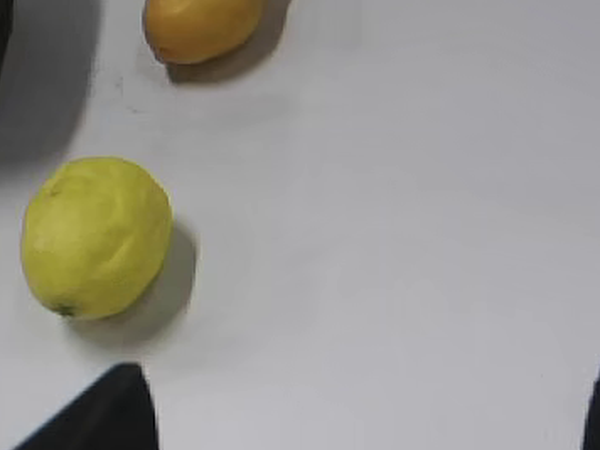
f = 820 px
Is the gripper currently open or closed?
The gripper is open, with its black fingers spread wide apart.

distance from the lemon located at (98, 238) to pixel (61, 245)?
Close to 1.6 cm.

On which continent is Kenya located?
Kenya is located in Africa.

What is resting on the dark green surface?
The surface is white rather than dark green, and two pieces of fruit are resting on it.

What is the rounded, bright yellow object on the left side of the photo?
It appears to be a lemon.

